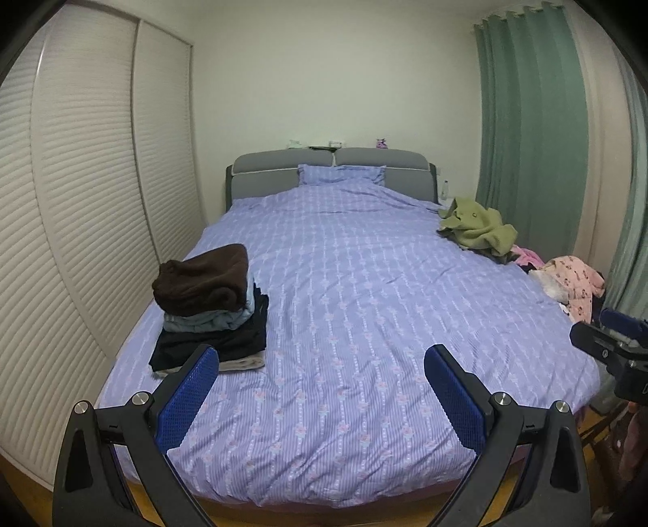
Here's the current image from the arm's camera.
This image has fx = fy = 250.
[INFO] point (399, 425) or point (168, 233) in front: point (399, 425)
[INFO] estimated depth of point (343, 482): 0.34 m
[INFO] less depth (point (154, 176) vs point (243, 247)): point (243, 247)
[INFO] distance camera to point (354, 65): 1.72 m
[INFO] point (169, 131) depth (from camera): 1.58 m
